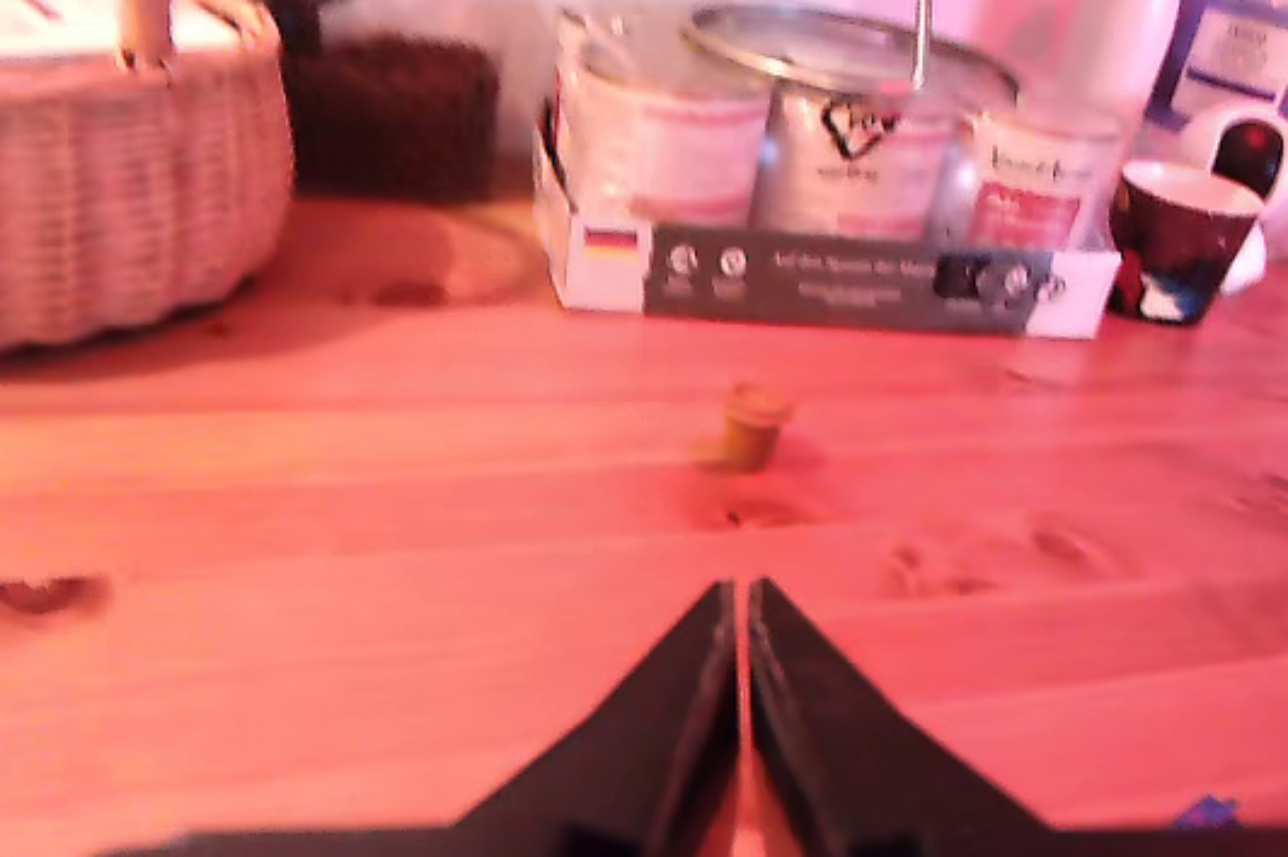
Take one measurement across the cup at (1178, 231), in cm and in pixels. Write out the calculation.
Physical size ≈ 9.7 cm
Endpoints: (1149, 320), (1198, 173)
Size in pixels = √((1198 − 1149)² + (320 − 173)²) = 155 px
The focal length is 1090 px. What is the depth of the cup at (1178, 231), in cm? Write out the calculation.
Distance = focal length × physical size / size in pixels = 1090 × 9.7 / 155 = 68.2 cm
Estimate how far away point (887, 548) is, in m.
0.422
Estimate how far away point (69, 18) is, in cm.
44.0
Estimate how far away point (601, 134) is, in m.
0.528
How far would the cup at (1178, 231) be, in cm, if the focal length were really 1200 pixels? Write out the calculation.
Distance = focal length × physical size / size in pixels = 1200 × 9.7 / 155 = 75.1 cm
